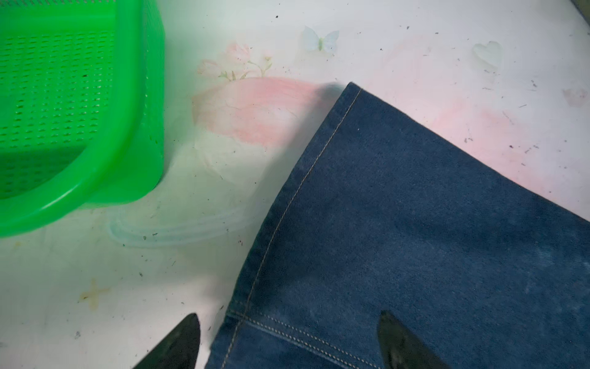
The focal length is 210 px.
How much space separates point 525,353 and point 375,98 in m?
0.222

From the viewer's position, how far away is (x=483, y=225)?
0.174 meters

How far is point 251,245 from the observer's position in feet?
0.592

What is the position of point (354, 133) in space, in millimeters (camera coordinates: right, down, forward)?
(59, -50, 191)

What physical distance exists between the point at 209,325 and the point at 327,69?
0.831 feet

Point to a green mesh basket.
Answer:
(79, 178)

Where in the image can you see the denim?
(414,239)

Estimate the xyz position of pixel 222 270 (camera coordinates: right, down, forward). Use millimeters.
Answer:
(-58, 63, 176)

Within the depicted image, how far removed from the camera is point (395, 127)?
0.195 meters

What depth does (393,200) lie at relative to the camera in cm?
17.4

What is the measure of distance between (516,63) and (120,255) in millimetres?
447

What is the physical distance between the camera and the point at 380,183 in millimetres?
178

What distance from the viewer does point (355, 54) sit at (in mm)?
229

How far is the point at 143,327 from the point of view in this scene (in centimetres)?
16.5

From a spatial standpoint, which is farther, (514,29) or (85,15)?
(514,29)

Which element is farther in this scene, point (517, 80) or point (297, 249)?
point (517, 80)

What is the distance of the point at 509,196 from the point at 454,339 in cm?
12.6

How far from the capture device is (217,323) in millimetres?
167

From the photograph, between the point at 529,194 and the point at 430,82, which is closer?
the point at 529,194
